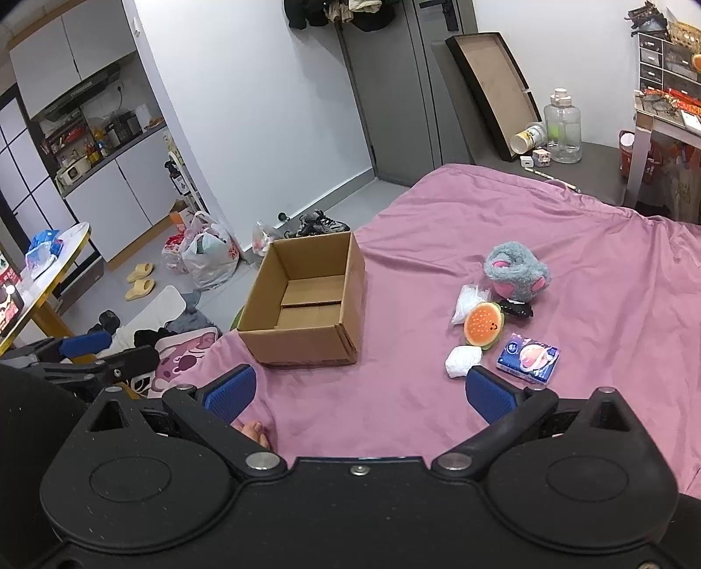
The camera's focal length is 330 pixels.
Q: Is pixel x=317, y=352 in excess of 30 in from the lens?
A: no
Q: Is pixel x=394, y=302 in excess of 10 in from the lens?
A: yes
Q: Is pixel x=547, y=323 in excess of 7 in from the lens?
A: yes
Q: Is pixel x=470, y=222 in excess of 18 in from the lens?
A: yes
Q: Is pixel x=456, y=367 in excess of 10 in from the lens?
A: yes
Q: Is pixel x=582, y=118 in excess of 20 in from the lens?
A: yes
